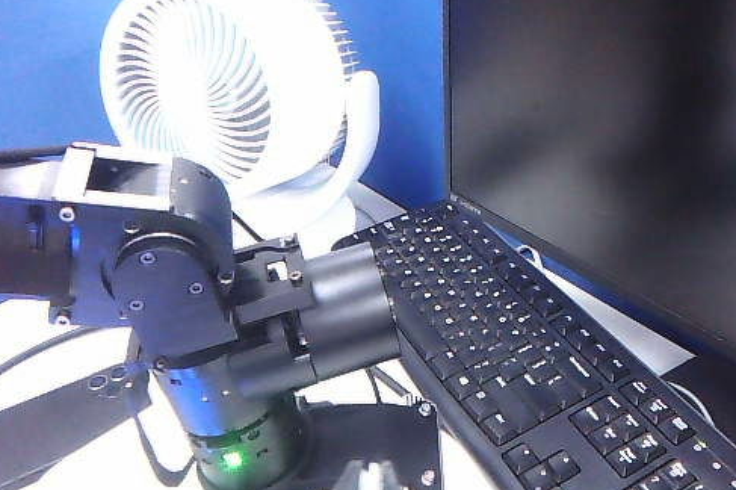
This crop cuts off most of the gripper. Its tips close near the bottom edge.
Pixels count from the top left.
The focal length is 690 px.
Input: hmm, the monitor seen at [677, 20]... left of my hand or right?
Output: Right for the monitor seen at [677, 20].
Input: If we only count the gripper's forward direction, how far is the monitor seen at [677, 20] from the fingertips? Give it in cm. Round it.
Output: Around 28 cm forward.
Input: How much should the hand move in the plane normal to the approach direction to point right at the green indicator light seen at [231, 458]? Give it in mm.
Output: Move the gripper 87 mm left and 185 mm down.
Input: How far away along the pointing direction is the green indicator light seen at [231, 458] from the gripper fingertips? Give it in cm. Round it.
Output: 15 cm along the approach axis.
